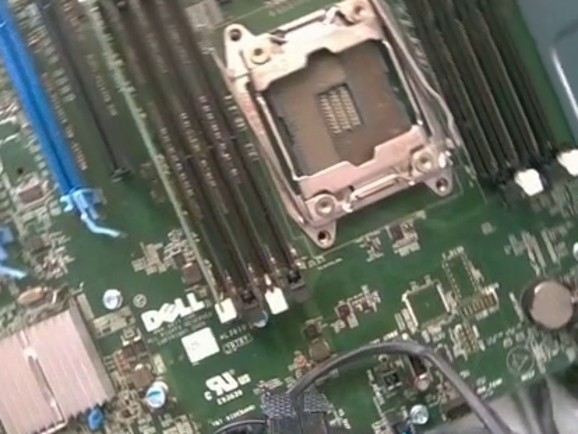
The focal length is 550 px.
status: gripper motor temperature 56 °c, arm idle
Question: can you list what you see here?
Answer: a green motherboard, a cpu socket, memory slots, a blue slot, a silver heatsink, a coin cell battery and a dark cable.

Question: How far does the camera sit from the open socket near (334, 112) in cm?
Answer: approx. 23.4 centimetres

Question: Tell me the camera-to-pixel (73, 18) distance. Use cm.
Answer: approx. 22.8 centimetres

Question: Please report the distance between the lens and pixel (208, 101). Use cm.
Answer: approx. 22.9 centimetres

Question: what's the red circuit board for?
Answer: the circuit board is actually green, and it looks like a dell computer motherboard.

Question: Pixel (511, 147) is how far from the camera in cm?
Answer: approx. 24.0 centimetres

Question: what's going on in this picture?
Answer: it's a tilted, close-up view of a green dell circuit board with a metal-framed cpu socket, long slots on both sides of it, a heatsink and a dark cable near the bottom.

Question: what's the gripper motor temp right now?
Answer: 56 °c

